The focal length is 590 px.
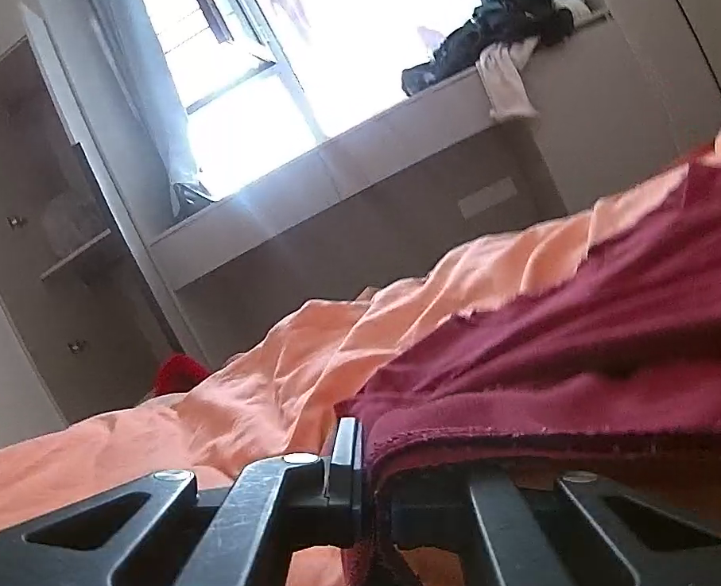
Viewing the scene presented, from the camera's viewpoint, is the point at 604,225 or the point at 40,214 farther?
the point at 40,214

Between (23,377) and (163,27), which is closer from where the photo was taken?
(23,377)

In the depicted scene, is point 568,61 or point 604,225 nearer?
point 604,225

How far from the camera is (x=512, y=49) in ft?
5.881

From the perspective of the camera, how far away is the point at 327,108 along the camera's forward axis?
2.661 meters

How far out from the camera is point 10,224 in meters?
2.071

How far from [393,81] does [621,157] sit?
1177mm

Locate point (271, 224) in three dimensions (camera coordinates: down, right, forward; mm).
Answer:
(-234, -306, 2025)

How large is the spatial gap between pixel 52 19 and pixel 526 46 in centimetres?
181.7

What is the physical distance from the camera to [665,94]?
5.864 ft

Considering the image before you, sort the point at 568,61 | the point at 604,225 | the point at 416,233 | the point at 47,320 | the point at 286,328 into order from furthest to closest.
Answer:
the point at 416,233
the point at 47,320
the point at 568,61
the point at 286,328
the point at 604,225

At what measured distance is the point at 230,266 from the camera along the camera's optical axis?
2.507 meters

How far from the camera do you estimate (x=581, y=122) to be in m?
1.841

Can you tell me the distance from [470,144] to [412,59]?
550mm

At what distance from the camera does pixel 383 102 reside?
8.578ft

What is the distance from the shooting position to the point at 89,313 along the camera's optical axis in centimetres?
233.5

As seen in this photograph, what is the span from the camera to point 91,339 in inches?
90.14

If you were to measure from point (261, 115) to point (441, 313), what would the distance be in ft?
7.056

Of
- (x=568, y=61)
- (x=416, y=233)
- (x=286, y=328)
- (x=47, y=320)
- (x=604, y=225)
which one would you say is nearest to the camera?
(x=604, y=225)

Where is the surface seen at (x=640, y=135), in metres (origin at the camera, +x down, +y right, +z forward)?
(-0.540, 0.954, 1.827)

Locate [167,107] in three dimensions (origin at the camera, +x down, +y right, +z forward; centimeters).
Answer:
(-77.8, -82.0, 233.9)

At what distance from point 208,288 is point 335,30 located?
53.20 inches

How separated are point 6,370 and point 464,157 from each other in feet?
6.405
